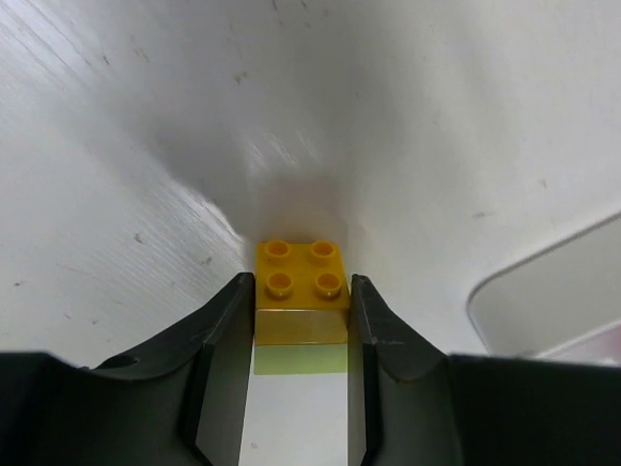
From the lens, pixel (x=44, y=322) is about 6.6 inches away.
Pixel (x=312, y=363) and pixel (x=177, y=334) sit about 2.6 inches from each other.
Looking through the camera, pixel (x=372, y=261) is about 7.0 inches away.
